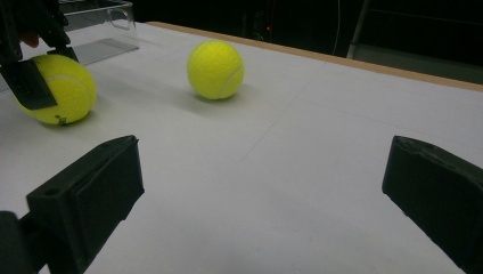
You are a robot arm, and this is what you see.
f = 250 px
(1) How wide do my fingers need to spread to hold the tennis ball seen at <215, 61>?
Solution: ~6.2 cm
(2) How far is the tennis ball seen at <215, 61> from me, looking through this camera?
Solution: ~25.7 cm
